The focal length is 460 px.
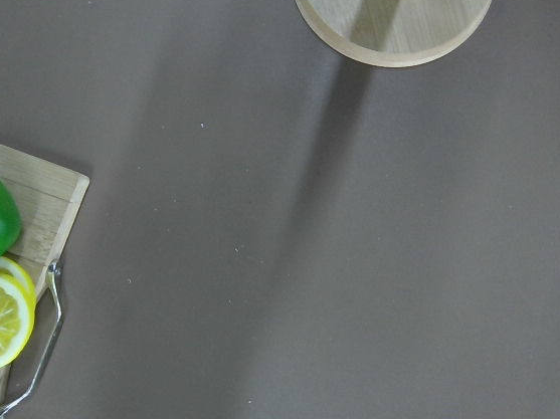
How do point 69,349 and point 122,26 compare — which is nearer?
point 69,349

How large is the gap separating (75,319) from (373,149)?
0.765 ft

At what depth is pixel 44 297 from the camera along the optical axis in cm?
30.6

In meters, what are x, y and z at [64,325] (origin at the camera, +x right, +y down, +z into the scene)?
(-0.144, 0.077, 0.307)

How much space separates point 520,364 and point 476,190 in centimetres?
12.0

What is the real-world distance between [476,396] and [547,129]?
190 mm

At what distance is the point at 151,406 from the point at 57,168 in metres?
0.169

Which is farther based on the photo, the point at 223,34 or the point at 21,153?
the point at 223,34

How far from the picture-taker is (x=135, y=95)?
1.062ft

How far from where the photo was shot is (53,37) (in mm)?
326

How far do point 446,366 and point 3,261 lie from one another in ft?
0.968

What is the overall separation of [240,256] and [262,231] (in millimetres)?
23

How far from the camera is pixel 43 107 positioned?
1.054 feet

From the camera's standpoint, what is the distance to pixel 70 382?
0.304m

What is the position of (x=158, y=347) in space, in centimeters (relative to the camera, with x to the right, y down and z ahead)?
(-8.1, 9.2, 30.8)

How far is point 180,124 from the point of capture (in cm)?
32.3

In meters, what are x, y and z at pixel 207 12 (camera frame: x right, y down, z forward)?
(-0.052, -0.141, 0.331)

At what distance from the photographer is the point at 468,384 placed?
1.023 feet

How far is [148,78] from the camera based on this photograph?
0.325 meters

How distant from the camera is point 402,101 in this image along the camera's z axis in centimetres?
32.9

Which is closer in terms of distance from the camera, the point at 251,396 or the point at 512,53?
the point at 251,396
